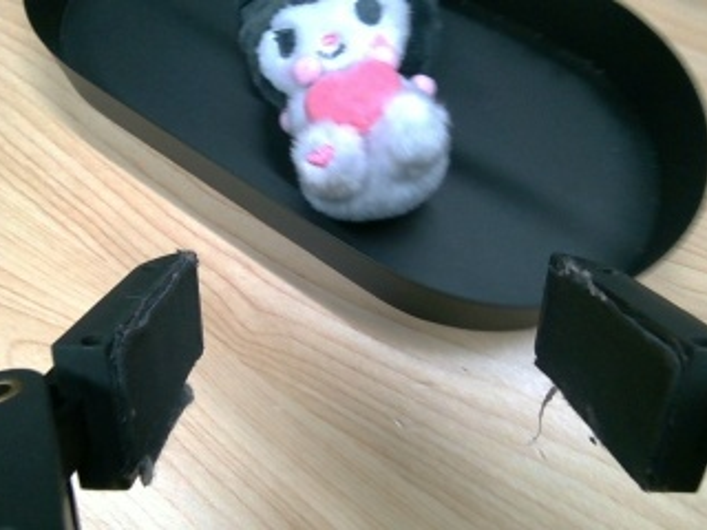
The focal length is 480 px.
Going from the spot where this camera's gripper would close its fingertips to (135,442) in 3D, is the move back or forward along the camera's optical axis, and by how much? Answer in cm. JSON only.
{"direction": "back", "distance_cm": 4.4}

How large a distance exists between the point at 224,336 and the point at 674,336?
13.8 centimetres

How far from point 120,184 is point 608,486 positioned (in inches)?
8.25

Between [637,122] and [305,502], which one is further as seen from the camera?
[637,122]

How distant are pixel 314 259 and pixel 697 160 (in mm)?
142

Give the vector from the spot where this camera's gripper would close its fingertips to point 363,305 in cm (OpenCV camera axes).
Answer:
(0.0, 0.9, 6.4)

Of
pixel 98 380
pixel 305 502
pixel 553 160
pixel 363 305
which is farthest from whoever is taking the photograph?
pixel 553 160

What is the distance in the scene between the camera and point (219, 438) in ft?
0.52

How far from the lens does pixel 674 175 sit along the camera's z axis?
0.617 feet

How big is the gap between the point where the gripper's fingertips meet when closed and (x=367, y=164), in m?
0.05

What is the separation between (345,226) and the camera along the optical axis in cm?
18.7

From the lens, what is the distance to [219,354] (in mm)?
168

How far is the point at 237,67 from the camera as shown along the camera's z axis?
8.55 inches

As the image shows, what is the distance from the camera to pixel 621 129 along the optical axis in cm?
20.9

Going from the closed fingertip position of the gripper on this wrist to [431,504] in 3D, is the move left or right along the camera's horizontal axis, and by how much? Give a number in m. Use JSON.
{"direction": "right", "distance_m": 0.021}

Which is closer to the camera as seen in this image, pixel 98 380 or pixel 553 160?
pixel 98 380

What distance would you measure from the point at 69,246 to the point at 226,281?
0.07 meters

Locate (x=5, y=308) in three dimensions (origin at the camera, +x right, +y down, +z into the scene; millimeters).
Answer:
(-130, 16, 171)

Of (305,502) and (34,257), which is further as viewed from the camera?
(34,257)

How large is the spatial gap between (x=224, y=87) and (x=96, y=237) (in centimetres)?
8.7

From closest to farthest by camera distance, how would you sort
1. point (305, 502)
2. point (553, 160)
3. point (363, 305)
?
point (305, 502), point (363, 305), point (553, 160)

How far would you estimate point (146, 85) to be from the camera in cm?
21.4

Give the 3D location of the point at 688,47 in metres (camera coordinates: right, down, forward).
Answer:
(0.159, -0.104, 0.235)

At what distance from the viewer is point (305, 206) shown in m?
0.19

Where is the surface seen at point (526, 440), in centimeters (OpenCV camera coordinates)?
(5.7, 5.8, 16.1)

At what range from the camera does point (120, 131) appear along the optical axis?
0.20m
